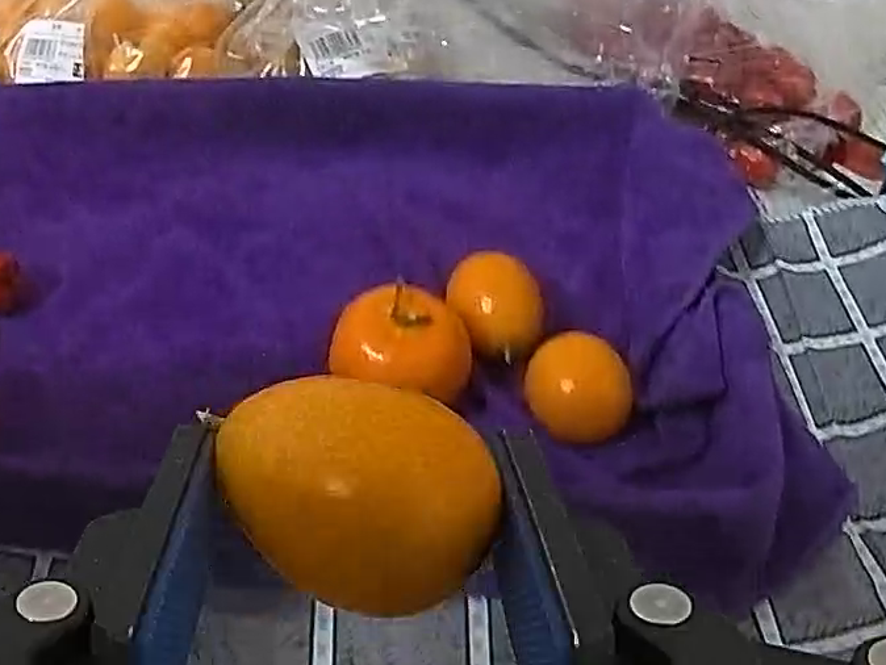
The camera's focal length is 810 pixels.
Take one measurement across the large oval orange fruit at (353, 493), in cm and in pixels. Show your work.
Actual size: about 3.0 cm
Opposite edges: (332, 605), (375, 384)
Apparent size = sqrt((375 - 332)^2 + (605 - 384)^2) = 225 px
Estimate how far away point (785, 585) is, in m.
0.199
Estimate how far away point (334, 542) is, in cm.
9.6
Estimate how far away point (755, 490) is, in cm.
18.9
